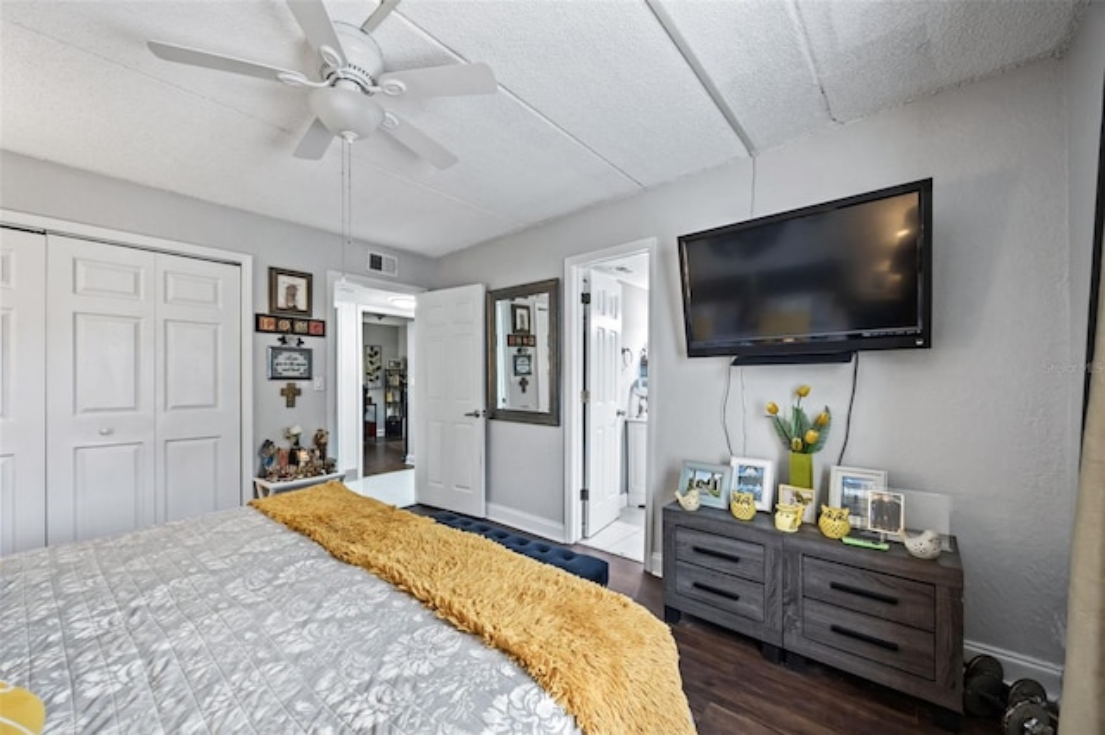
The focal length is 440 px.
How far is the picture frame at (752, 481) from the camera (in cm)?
224.4
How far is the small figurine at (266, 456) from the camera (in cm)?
323.4
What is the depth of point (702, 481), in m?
2.35
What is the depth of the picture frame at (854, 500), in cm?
196.9
